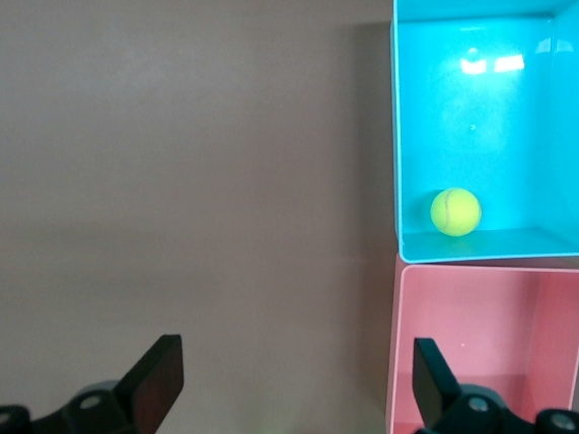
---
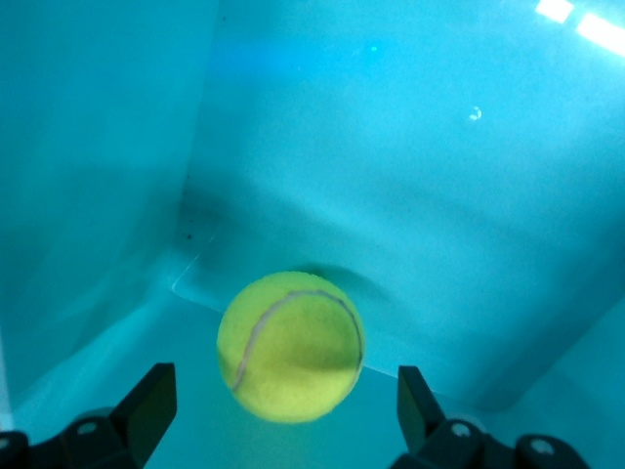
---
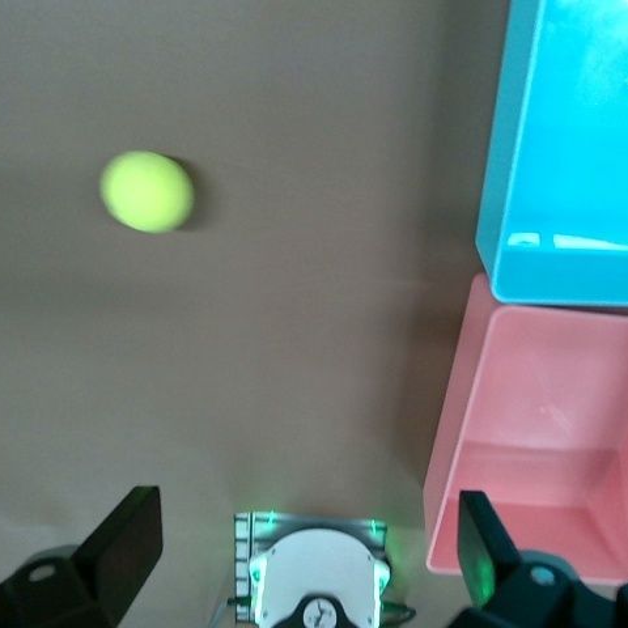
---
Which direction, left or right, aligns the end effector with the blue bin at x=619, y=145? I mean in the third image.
Right
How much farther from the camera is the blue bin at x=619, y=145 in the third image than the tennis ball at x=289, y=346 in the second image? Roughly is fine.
0.26m
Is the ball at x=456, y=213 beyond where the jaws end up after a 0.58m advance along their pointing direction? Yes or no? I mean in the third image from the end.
No
